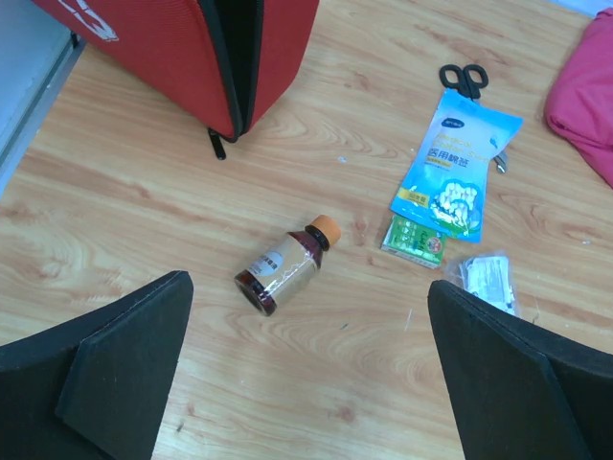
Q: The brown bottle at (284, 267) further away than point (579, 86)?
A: No.
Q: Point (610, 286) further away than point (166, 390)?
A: Yes.
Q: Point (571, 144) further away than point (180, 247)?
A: Yes.
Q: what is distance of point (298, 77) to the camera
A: 0.458 meters.
